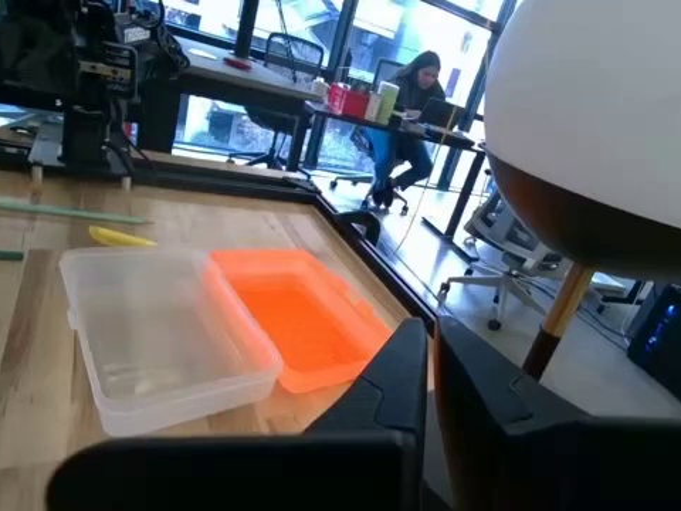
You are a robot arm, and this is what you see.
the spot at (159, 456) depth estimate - 4 centimetres
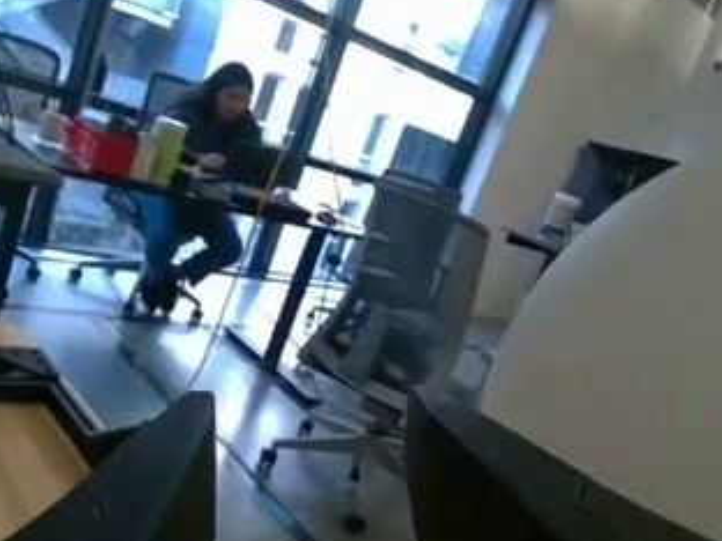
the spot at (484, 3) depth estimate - 461 centimetres
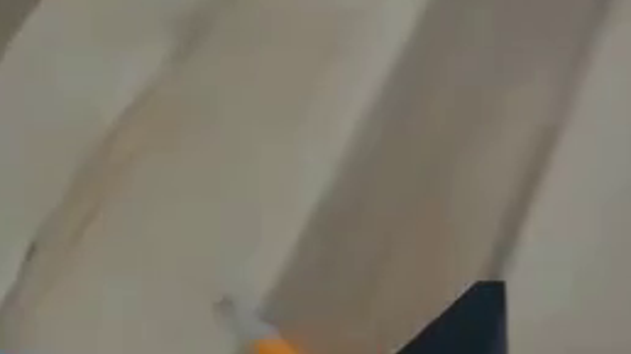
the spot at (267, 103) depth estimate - 19 centimetres
